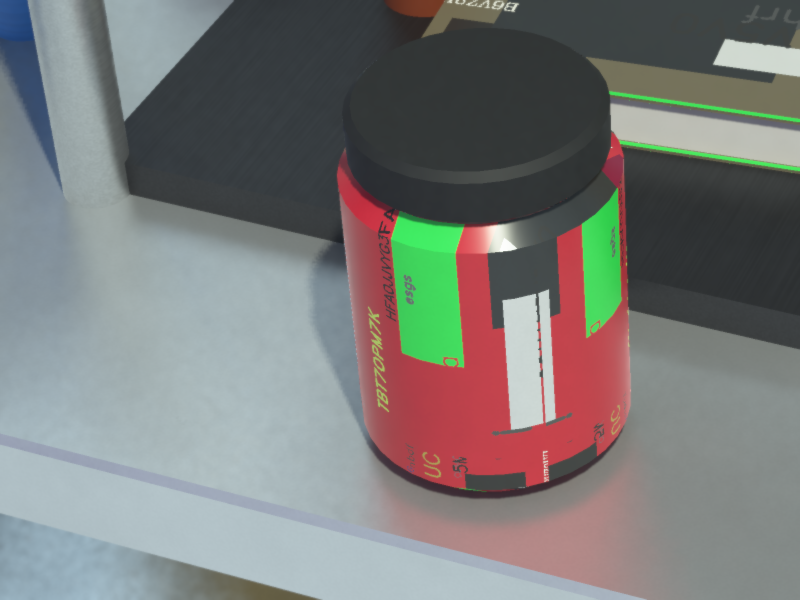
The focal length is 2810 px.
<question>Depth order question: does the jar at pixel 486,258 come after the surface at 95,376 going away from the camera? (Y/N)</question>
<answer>N.</answer>
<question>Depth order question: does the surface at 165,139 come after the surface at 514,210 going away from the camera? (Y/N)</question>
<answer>Y.</answer>
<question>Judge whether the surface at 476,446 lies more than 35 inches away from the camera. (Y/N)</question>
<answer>N.</answer>
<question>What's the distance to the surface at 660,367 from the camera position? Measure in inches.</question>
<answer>Maybe 29.0 inches.</answer>
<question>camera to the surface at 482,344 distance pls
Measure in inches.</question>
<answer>I'd say 26.2 inches.</answer>
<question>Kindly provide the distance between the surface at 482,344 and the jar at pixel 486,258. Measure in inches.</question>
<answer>I get 1.0 inches.</answer>
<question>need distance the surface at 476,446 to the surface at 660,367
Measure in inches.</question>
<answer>~2.9 inches</answer>
